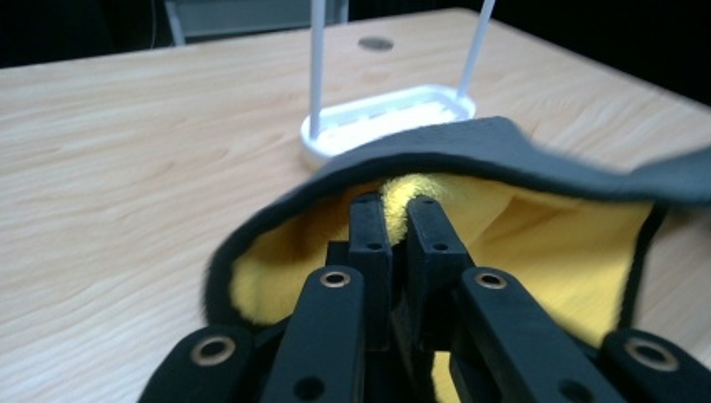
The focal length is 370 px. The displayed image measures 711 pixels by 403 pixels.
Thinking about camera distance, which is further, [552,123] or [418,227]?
[552,123]

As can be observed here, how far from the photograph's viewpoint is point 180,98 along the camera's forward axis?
0.358 metres

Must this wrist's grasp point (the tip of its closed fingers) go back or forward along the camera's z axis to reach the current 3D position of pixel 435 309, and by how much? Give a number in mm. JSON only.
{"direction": "back", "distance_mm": 35}

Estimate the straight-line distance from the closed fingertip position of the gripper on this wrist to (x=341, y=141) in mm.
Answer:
197

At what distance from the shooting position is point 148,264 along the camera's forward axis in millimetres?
216

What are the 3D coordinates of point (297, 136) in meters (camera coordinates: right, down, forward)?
(-0.052, -0.058, 0.324)

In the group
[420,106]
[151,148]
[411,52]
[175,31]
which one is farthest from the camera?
[175,31]

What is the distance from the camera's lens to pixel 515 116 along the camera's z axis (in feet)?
1.240

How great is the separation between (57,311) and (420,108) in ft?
1.010

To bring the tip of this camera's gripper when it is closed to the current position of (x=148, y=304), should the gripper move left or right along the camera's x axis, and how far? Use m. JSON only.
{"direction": "left", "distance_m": 0.123}

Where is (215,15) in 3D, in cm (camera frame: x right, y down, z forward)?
(-57.6, -76.2, 148.2)

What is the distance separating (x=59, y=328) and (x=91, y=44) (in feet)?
4.919

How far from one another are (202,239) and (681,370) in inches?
9.13

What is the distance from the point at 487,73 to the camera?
453 mm

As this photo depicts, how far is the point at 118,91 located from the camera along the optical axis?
14.15 inches

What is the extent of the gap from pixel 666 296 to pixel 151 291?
1.010 feet

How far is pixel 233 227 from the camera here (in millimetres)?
242

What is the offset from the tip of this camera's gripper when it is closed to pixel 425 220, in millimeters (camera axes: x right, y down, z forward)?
(7, -3, -24)

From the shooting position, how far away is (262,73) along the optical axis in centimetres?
41.1

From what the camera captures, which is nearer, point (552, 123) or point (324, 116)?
point (324, 116)

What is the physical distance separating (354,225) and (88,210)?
0.238 m

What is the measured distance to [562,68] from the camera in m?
0.482

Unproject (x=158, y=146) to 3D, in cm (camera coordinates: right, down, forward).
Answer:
(-16.3, -4.5, 29.9)

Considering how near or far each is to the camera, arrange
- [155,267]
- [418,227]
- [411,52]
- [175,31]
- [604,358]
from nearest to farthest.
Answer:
[604,358]
[418,227]
[155,267]
[411,52]
[175,31]

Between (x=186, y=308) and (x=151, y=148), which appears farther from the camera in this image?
(x=151, y=148)

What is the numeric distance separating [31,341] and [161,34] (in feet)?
6.121

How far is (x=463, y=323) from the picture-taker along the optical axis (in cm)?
6.8
